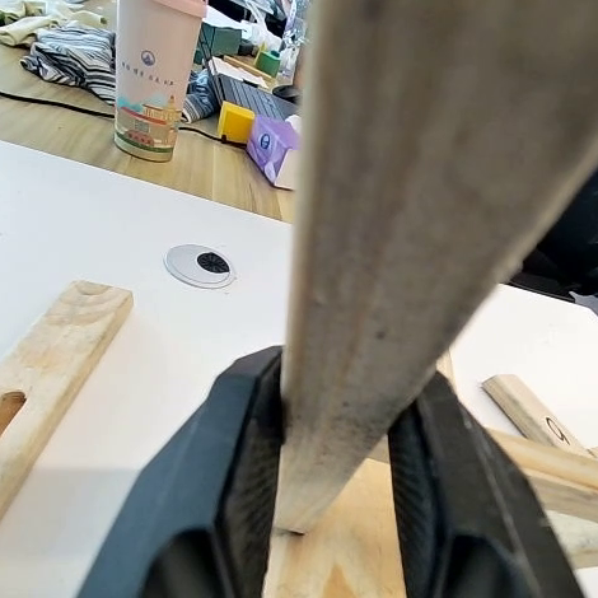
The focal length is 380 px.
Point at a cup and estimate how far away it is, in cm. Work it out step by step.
Location: (158, 64)
Opposite edges: (115, 72), (188, 75)
Apparent size = √((188 − 115)² + (75 − 72)²) = 73 px
Actual size ≈ 7.3 cm
Depth = focal length × actual size / apparent size = 380 × 7.3 / 73 = 38.0 cm
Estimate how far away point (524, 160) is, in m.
0.04
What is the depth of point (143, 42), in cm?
38.4
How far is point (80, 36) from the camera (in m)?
0.48
